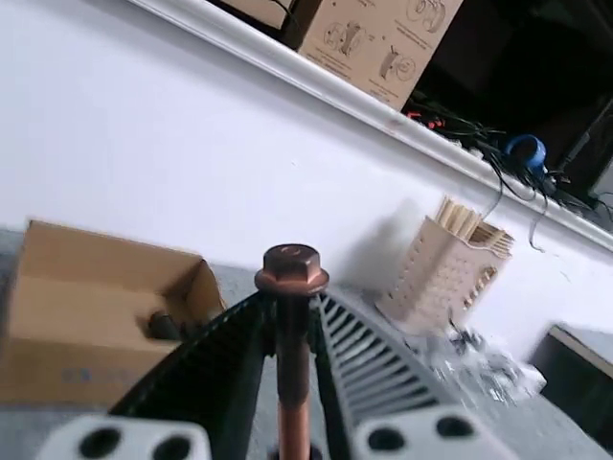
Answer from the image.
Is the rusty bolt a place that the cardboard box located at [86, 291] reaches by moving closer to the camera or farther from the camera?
closer

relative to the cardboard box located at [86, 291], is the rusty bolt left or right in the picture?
right

